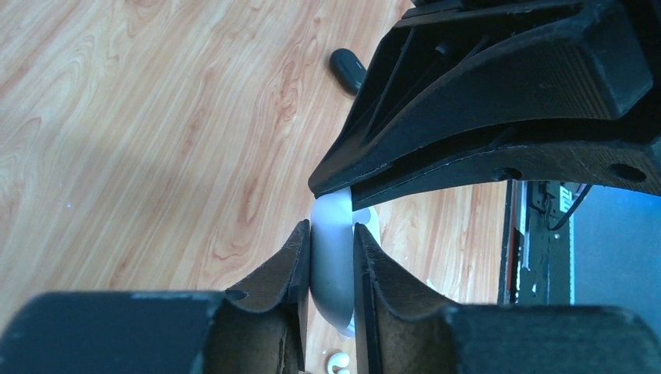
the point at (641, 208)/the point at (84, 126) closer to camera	point at (84, 126)
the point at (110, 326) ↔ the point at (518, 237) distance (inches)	22.8
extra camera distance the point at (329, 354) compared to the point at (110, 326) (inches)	12.4
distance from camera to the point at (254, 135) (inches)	14.5
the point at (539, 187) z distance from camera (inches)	22.1
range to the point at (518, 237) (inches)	20.5
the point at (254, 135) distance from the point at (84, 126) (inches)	6.0
